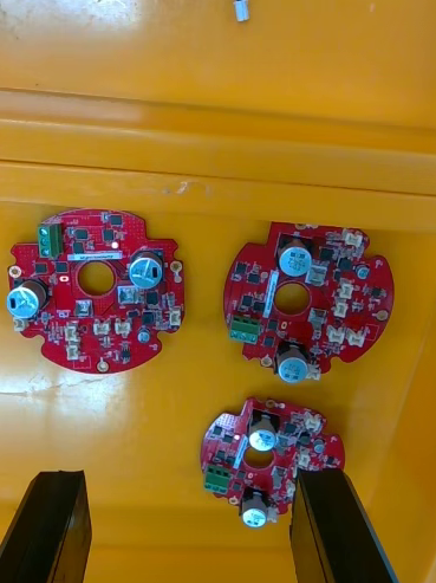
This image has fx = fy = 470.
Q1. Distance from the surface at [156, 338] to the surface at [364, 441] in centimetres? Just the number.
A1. 16.4

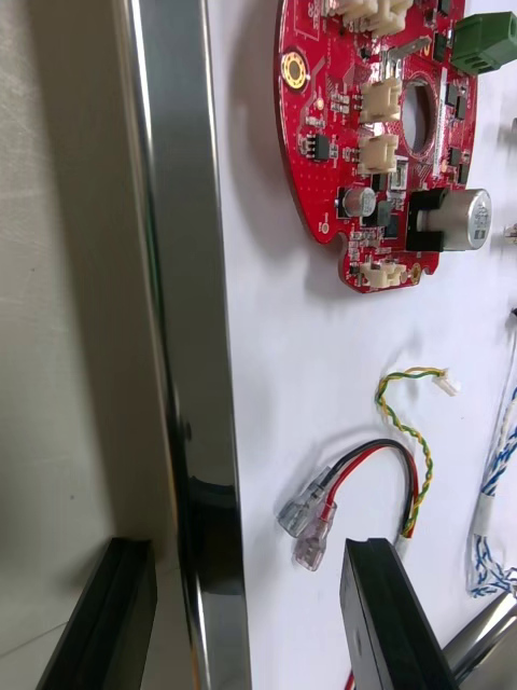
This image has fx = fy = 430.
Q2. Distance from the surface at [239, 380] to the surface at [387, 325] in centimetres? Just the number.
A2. 5.8

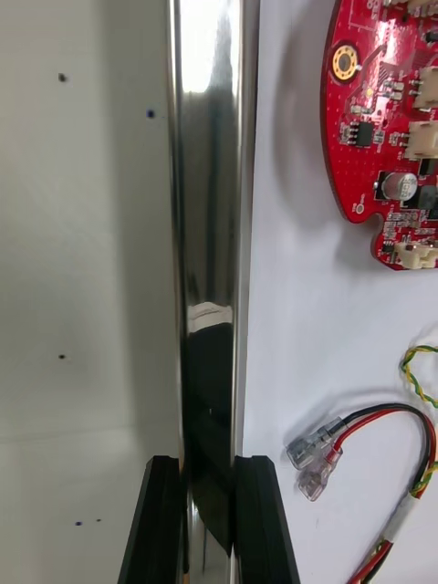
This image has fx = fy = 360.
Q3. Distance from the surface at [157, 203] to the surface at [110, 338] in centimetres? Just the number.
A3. 3.6

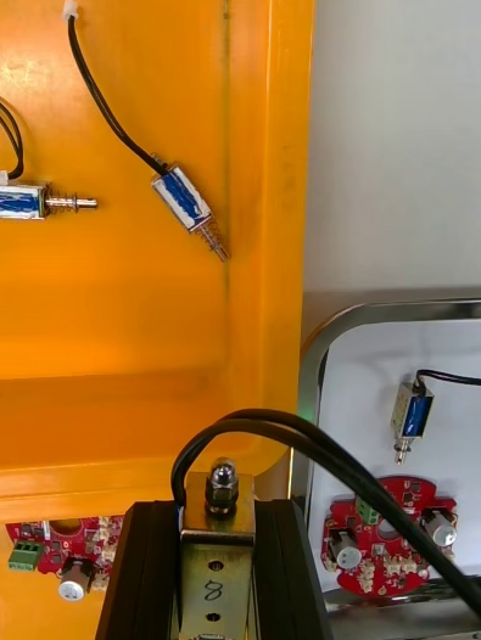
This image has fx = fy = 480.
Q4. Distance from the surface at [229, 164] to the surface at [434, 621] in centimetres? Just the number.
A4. 34.1

